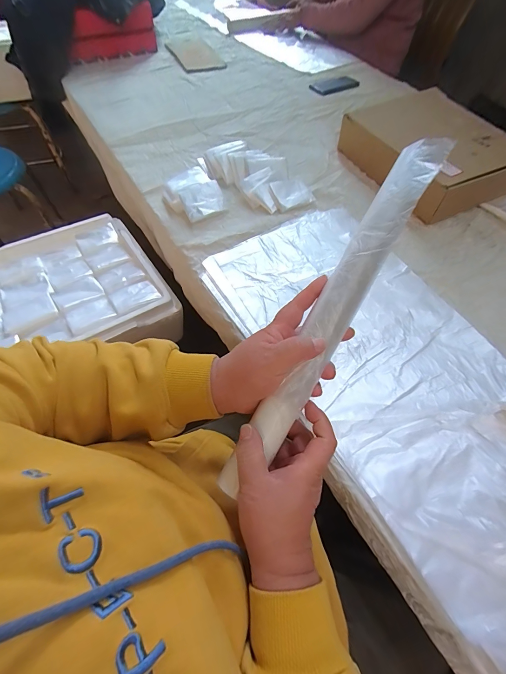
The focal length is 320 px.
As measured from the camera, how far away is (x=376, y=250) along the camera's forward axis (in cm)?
31.0

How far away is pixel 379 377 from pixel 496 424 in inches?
5.99

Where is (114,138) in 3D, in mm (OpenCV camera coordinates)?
(-329, -471, 750)

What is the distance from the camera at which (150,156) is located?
719 millimetres

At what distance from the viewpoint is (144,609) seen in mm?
176

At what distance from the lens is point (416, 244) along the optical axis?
1.990 ft

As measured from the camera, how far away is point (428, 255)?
59.8cm

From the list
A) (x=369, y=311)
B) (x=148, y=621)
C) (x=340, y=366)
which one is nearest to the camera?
(x=148, y=621)

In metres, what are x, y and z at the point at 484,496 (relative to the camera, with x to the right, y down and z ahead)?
(0.272, 0.188, 0.371)

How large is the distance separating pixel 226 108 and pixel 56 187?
119.0 centimetres

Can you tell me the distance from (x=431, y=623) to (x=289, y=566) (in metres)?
0.237

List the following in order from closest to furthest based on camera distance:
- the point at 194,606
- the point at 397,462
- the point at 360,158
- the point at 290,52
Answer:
1. the point at 194,606
2. the point at 397,462
3. the point at 360,158
4. the point at 290,52

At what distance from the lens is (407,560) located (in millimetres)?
345

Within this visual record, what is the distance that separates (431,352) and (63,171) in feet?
5.905

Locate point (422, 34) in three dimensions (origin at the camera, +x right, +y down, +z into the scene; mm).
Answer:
(687, -1226, 1279)

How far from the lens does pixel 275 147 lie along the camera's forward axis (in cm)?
74.0

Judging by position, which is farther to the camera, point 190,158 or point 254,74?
point 254,74

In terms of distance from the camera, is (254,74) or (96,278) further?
(254,74)

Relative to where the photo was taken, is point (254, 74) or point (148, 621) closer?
point (148, 621)

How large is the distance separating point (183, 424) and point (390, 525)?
0.855 feet

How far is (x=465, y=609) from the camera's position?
1.036ft

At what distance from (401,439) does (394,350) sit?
134 mm

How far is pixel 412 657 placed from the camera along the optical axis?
379 mm
